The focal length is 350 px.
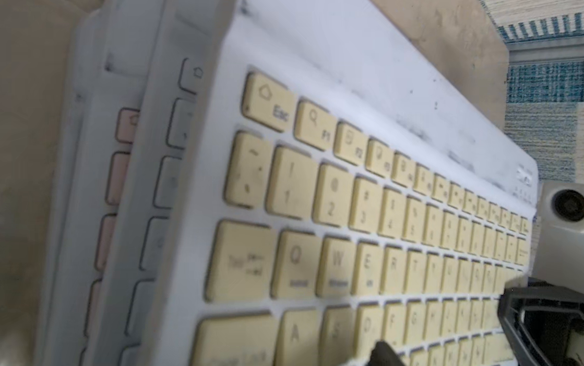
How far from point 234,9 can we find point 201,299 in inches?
1.96

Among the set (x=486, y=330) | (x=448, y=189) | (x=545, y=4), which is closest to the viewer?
(x=448, y=189)

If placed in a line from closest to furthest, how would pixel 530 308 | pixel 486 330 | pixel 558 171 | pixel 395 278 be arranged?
1. pixel 395 278
2. pixel 486 330
3. pixel 530 308
4. pixel 558 171

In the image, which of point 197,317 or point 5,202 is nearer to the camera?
point 197,317

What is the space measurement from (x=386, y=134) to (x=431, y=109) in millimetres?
33

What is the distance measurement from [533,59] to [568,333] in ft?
1.77

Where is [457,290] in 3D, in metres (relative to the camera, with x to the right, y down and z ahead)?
(0.070, 0.042, 0.160)

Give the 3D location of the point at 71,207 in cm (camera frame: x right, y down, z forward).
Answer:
(-6.1, 0.6, 9.6)

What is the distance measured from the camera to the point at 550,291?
0.758 feet

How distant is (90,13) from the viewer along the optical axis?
95 millimetres

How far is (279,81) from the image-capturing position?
71 millimetres

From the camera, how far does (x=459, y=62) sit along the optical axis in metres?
0.39

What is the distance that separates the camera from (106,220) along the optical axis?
0.10m

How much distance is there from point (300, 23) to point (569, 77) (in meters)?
0.70

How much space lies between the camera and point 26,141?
0.09 m

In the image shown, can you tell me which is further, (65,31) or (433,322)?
(433,322)

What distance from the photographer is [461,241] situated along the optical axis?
0.16 meters

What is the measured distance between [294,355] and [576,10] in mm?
621

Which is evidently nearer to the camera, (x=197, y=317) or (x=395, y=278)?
(x=197, y=317)

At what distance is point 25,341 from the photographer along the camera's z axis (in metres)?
0.10

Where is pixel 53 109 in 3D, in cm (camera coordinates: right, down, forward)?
(-6.6, -1.9, 9.2)

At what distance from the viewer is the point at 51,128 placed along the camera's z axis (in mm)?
93
